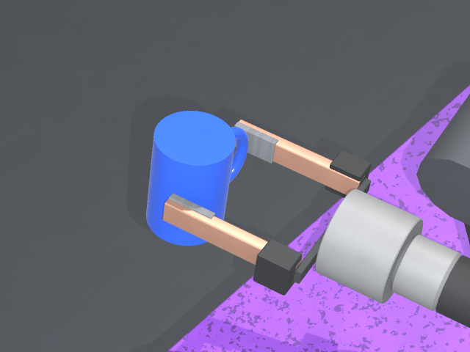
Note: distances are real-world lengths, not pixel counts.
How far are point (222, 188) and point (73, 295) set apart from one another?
1030mm

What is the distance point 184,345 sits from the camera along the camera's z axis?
1269 millimetres

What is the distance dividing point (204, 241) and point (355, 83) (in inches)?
46.21

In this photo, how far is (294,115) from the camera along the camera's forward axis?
227.9cm

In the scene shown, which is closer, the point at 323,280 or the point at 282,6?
the point at 323,280

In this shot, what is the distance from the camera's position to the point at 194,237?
1159mm

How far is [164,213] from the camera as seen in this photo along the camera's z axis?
1125 millimetres

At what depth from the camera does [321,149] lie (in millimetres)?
2231

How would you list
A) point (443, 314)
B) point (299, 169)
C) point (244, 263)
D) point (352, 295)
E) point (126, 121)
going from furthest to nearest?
point (126, 121)
point (244, 263)
point (352, 295)
point (299, 169)
point (443, 314)

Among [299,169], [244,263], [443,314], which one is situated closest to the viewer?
[443,314]

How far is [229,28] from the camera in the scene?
2.41 metres

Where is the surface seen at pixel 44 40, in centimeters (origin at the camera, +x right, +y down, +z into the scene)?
(-33.0, -23.4, 245.0)

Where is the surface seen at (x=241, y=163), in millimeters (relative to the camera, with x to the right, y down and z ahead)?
(5, -11, 1201)

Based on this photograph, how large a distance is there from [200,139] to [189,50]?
1281mm

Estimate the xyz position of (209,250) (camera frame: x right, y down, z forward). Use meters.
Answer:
(-0.038, 0.113, 2.143)

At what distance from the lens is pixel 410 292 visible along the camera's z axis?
3.589 feet

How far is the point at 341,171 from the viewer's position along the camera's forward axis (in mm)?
1166

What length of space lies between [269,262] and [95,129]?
1.27 metres

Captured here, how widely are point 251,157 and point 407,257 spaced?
115.8cm

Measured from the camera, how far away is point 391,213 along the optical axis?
1.10m

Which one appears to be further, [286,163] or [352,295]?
[352,295]

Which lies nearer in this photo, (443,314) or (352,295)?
(443,314)

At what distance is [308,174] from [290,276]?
130 millimetres
